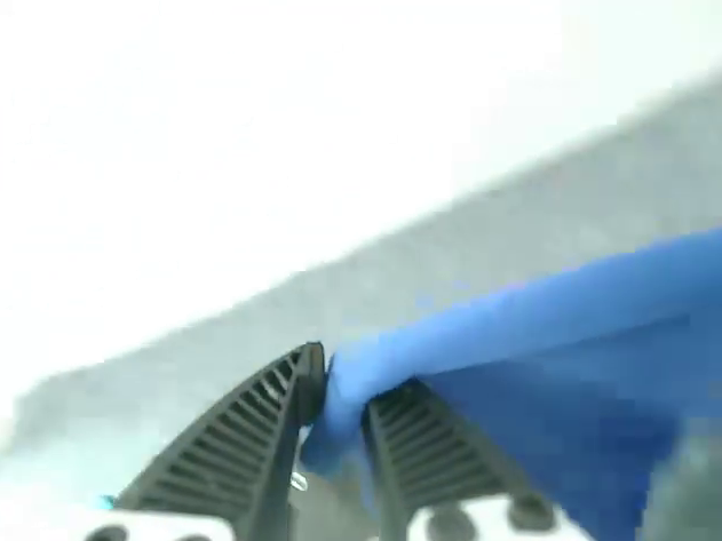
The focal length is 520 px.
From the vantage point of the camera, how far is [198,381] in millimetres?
531

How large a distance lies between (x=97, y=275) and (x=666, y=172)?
56.2 centimetres

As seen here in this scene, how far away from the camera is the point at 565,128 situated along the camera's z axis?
1.669 feet

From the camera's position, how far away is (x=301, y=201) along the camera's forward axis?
0.520m

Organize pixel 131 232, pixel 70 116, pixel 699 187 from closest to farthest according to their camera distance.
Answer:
pixel 70 116, pixel 699 187, pixel 131 232

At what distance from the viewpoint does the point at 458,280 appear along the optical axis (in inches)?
19.17

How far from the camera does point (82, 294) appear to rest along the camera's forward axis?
1.803ft

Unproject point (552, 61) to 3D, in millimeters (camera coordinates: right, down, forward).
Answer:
(171, -188, 467)

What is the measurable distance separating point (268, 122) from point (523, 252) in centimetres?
26.0

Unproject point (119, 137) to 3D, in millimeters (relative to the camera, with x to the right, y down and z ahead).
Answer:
(-202, -111, 433)

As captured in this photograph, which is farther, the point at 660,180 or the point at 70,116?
the point at 660,180

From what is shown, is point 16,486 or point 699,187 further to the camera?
point 16,486

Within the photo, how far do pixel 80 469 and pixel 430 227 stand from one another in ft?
1.412

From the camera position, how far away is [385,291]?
1.682 ft

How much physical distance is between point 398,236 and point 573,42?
0.240 meters

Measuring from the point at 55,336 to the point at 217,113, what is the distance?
0.338 meters

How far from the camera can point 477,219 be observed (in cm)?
52.6

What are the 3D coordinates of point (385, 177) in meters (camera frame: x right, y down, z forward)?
(0.024, -0.093, 0.518)

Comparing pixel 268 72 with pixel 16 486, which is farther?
pixel 16 486

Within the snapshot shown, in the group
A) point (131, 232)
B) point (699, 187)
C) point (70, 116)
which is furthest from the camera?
point (131, 232)

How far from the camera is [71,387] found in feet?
1.968

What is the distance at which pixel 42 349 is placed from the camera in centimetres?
59.3

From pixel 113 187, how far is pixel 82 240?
0.241ft
